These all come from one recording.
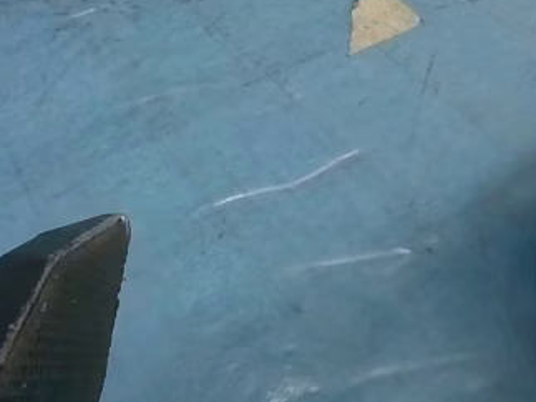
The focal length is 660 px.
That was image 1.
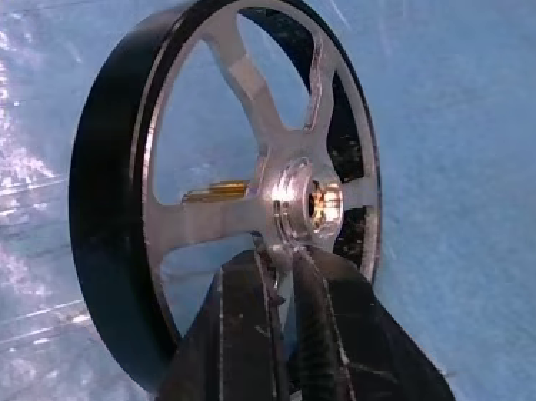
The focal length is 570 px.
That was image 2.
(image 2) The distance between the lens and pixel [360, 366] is 6.8 cm.
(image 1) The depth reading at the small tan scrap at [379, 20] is 21.1 cm.
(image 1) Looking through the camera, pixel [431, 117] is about 18.1 cm away.
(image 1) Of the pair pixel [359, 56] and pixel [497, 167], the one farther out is pixel [359, 56].
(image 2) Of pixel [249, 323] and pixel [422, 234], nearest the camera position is pixel [249, 323].
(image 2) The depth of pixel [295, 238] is 11.3 cm.
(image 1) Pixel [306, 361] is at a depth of 13.5 cm.
